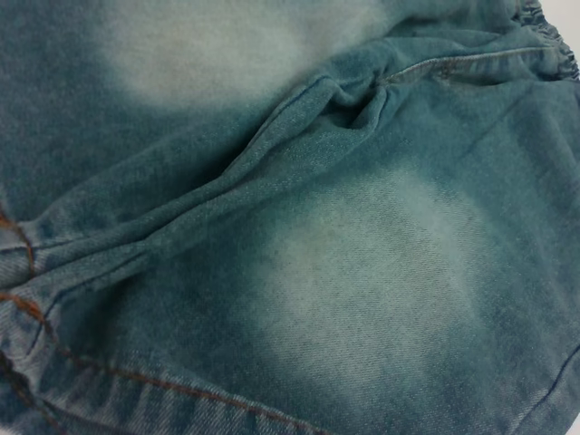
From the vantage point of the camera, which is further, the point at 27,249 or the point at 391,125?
the point at 391,125

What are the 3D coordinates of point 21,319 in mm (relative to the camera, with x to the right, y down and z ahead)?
(-79, 30, 167)

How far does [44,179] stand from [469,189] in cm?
23.7

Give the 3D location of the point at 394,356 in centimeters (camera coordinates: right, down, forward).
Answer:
(5.0, 6.2, 25.1)

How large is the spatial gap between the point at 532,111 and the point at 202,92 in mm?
248

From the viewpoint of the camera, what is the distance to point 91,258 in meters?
0.176

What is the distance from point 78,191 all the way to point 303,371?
0.366 ft

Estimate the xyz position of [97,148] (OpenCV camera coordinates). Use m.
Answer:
(-0.077, -0.030, 0.230)

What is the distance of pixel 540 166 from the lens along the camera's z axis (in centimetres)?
37.9

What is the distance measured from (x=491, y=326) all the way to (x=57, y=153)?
0.225 m

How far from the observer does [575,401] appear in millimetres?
293

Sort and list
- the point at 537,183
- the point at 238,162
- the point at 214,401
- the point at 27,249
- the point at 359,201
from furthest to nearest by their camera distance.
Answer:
the point at 537,183
the point at 359,201
the point at 238,162
the point at 214,401
the point at 27,249

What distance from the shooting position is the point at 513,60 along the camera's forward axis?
0.397 metres

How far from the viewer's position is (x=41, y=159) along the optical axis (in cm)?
21.6

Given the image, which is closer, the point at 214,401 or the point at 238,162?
the point at 214,401

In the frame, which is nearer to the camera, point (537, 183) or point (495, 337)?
point (495, 337)

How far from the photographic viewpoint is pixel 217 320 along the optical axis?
21.8 centimetres

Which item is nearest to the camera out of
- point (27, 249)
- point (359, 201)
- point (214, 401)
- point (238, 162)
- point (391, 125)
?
point (27, 249)

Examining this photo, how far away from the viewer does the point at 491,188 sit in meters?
0.346

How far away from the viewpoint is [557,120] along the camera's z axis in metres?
0.397

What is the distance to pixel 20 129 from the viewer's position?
21.8cm

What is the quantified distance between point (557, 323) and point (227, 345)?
205 mm

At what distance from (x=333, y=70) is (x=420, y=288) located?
120 millimetres
